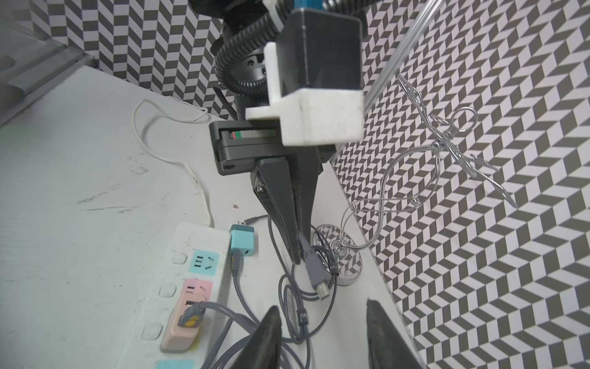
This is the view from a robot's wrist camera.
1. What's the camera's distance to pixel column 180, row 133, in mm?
Approximately 507 mm.
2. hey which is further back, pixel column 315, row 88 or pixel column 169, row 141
Pixel column 169, row 141.
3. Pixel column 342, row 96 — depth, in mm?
Approximately 80 mm.
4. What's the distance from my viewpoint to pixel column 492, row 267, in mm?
Approximately 368 mm.
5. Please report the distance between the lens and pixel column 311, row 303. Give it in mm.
Approximately 401 mm.
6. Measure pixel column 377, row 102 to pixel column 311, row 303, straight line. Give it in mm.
Approximately 609 mm.
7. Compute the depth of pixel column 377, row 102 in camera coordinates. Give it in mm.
Approximately 695 mm.
